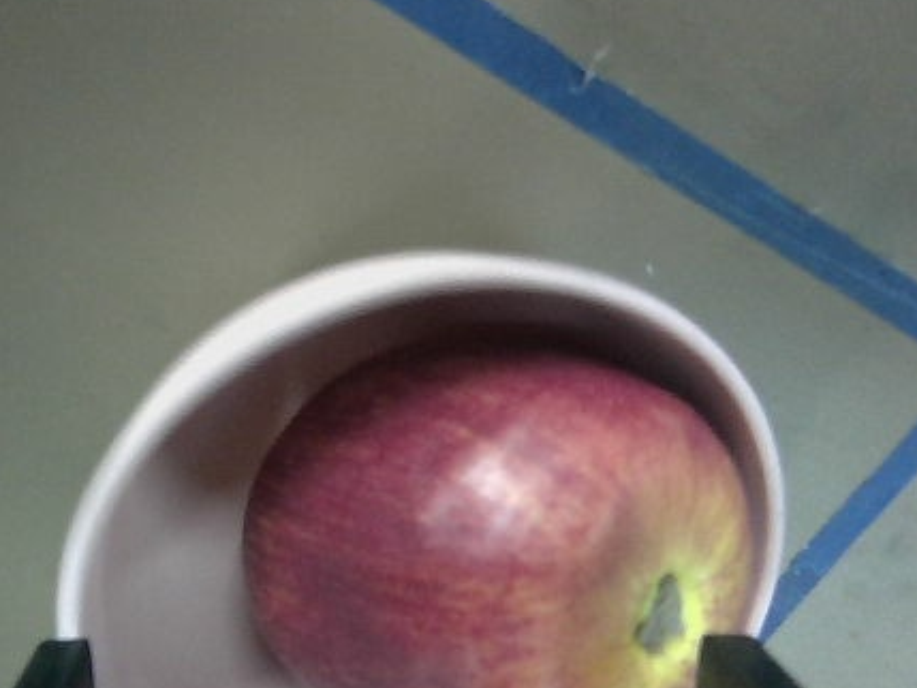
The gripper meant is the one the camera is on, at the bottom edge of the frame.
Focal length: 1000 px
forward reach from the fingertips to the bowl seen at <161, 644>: 3.2 cm.
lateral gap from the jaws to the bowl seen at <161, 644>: Left: 4.3 cm.
